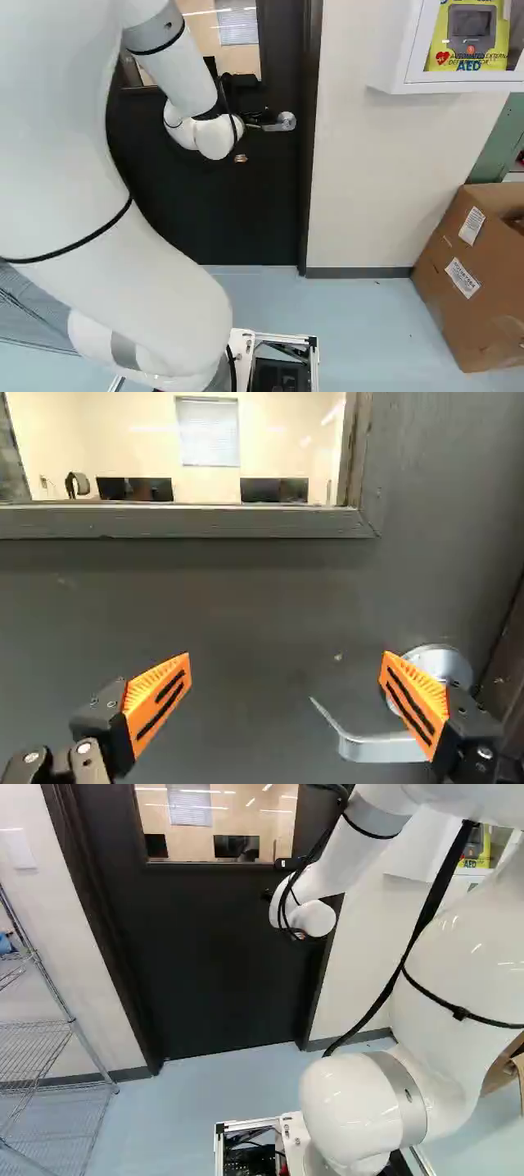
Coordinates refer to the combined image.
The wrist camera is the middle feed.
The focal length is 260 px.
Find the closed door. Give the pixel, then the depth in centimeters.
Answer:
[238, 601], 21.8 centimeters

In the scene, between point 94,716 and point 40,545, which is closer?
point 94,716

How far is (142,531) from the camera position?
0.192 meters

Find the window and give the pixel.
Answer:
(174, 430)

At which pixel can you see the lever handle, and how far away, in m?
(378, 748), 0.183 m

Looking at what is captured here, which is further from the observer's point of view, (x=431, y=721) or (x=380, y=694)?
(x=380, y=694)

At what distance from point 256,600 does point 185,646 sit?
0.077 meters

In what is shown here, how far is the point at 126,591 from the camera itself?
0.711 ft

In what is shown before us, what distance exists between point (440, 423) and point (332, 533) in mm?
110

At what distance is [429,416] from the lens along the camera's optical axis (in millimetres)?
178

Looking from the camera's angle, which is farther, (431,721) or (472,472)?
(472,472)

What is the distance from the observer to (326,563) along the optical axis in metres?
0.209

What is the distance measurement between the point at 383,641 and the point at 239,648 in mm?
134

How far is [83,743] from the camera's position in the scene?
103 millimetres

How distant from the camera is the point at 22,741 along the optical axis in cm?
26.2

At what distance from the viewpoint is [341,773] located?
0.279 meters

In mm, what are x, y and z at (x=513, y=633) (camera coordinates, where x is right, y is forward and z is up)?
(228, 210, -41)

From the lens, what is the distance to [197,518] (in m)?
0.188

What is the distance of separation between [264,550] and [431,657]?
7.27 inches

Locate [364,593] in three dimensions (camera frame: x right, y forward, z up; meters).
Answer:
(0.089, 0.215, -0.004)
